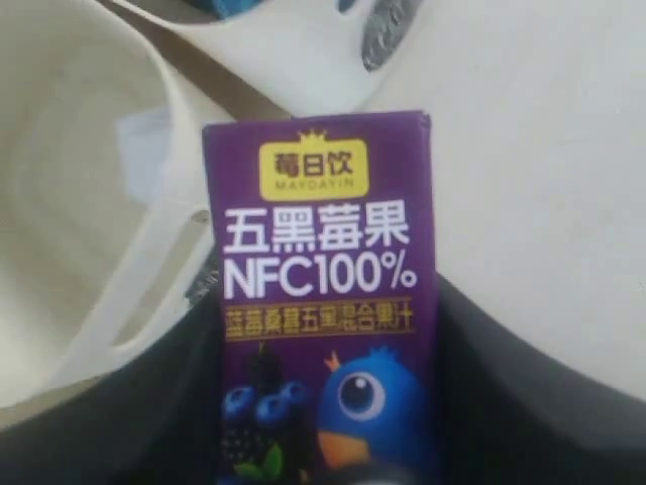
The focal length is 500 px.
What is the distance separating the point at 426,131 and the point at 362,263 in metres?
0.030

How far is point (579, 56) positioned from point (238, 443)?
0.923 feet

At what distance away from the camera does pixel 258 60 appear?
0.220 meters

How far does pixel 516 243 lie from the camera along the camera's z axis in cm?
28.0

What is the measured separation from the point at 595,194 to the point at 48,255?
0.364m

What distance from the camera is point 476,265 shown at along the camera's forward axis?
0.932 feet

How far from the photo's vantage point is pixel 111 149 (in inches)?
14.52

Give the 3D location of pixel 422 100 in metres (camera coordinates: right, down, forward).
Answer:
(0.062, -0.073, 0.307)

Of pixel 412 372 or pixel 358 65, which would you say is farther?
pixel 358 65

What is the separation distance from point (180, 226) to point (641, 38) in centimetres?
26.5

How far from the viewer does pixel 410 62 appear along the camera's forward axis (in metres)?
0.313

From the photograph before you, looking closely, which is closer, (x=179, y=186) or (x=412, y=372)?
(x=412, y=372)

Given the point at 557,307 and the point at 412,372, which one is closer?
the point at 412,372

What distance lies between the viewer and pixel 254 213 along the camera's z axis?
101 millimetres

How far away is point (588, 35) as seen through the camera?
283 millimetres

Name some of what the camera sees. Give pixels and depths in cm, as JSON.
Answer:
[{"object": "purple juice carton", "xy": [323, 292], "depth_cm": 10.0}]

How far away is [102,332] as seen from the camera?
0.709 ft

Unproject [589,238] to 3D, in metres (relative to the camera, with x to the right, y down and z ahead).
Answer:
(0.144, 0.010, 0.269)
